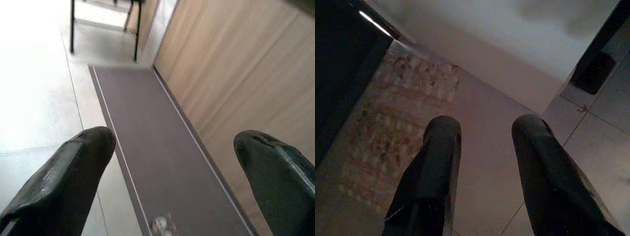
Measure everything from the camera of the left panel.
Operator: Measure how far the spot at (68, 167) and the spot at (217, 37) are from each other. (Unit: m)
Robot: Best guess: 1.096 m.
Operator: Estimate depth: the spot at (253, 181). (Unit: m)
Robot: 0.087 m, roughly.
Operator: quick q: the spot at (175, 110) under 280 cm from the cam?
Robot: yes
